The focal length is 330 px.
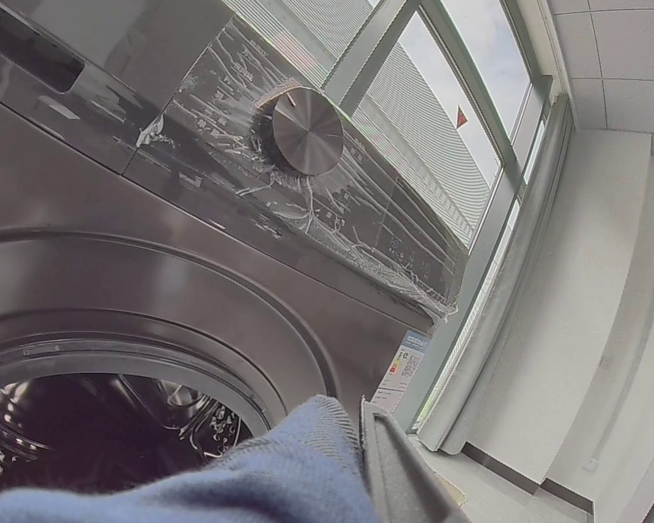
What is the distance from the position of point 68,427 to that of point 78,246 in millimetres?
366

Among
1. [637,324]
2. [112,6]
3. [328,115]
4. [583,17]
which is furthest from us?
[637,324]

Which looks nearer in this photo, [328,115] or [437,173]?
[328,115]

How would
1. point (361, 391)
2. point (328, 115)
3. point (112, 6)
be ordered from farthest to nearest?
point (361, 391) > point (328, 115) > point (112, 6)

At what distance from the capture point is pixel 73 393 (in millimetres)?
399

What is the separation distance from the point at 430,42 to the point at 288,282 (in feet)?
5.048

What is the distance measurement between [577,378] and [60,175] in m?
2.585

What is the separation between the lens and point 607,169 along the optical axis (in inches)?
78.34

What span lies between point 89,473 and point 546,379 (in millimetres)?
2453

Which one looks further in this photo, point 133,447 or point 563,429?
point 563,429

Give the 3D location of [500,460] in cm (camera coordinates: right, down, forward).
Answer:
(118.1, 141.2, 191.4)

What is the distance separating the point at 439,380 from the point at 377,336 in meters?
1.940

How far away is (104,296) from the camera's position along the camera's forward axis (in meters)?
0.174

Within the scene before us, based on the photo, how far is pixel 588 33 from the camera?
1.415 meters

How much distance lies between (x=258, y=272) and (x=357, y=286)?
0.095m

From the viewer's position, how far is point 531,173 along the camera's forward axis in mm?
2083

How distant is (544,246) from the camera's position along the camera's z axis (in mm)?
2155

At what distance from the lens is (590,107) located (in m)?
1.978

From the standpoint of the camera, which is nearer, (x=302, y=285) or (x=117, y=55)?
(x=117, y=55)

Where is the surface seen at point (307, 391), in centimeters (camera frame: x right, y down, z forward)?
(-1.8, 12.1, 29.6)

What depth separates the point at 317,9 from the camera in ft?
3.143

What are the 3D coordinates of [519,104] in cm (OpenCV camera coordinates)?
(141.1, -113.7, 198.8)

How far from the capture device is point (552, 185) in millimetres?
2077
